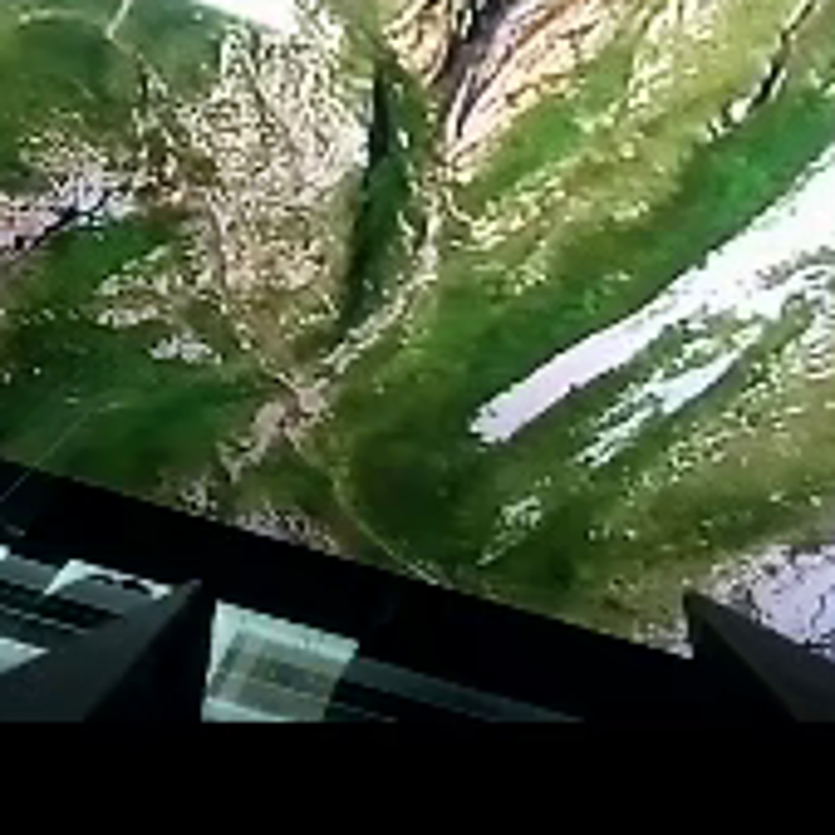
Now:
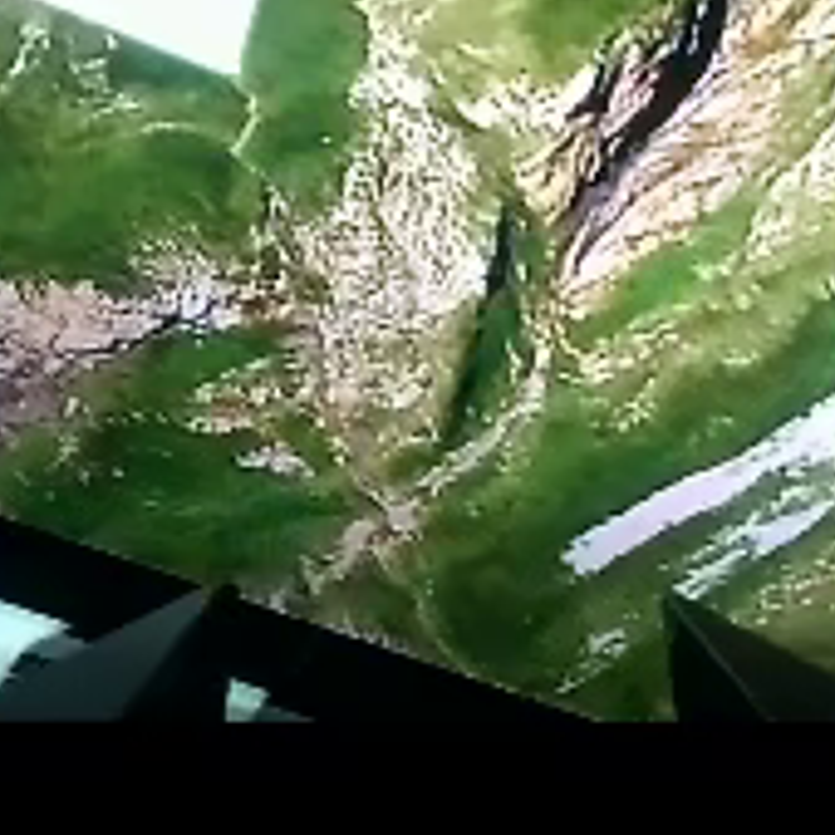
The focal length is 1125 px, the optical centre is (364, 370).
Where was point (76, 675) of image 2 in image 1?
on the gripper
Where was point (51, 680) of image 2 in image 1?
on the gripper
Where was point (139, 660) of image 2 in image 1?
on the gripper
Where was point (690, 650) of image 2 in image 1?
on the gripper
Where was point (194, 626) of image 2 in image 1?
on the gripper
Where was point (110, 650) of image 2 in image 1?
on the gripper
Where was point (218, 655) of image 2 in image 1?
on the gripper
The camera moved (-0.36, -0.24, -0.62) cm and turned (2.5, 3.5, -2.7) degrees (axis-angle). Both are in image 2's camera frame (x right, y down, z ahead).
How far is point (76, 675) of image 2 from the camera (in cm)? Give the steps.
Match in image 1: it moves with the camera, so can't triangulate
Estimated depth ≈ 12.5 cm
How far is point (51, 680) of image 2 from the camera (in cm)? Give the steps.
Match in image 1: it moves with the camera, so can't triangulate
Estimated depth ≈ 12.3 cm
